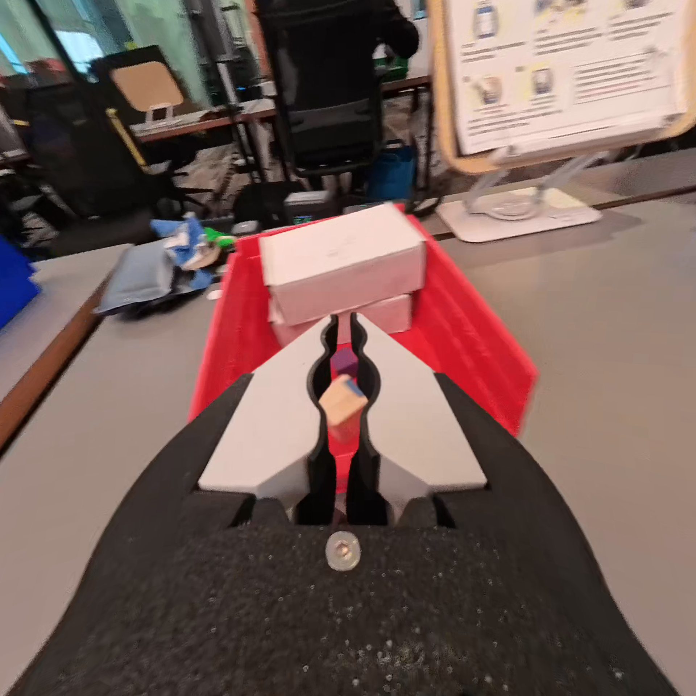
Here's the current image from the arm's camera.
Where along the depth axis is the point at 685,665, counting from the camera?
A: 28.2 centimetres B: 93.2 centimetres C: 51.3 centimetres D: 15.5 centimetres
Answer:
D
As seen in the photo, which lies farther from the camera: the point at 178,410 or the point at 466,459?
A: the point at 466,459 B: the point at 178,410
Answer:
B
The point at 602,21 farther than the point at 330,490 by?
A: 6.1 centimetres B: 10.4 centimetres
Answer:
B
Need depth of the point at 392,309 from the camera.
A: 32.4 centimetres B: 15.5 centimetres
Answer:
A
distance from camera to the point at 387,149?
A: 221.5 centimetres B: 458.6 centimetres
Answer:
A
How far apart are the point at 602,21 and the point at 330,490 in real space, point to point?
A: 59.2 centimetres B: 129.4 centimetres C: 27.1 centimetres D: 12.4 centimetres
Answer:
A
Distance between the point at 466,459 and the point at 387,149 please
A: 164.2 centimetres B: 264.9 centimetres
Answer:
B
